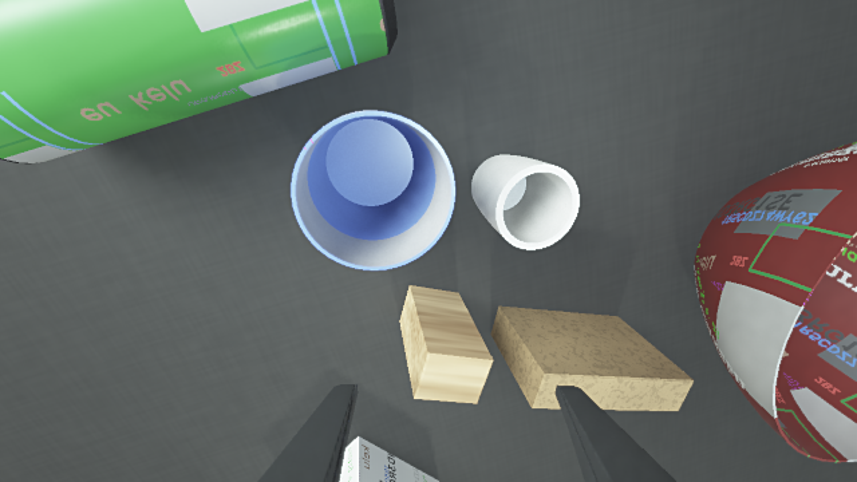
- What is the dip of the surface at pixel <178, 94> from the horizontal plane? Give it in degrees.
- 53 deg.
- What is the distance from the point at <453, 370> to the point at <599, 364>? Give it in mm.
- 75 millimetres.
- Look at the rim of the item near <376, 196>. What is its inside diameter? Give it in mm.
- 47 millimetres.
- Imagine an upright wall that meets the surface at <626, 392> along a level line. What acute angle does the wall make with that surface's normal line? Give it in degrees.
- 0 deg.
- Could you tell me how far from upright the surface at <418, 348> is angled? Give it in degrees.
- 0 deg.
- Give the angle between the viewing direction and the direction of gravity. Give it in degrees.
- 23 deg.
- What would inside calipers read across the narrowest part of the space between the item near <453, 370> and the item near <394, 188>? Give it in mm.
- 42 millimetres.
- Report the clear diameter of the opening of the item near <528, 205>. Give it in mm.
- 29 millimetres.
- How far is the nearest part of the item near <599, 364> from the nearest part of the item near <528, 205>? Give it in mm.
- 52 millimetres.
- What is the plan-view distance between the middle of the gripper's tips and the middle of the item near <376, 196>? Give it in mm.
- 66 millimetres.
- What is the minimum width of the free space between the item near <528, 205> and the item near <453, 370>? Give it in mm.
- 45 millimetres.
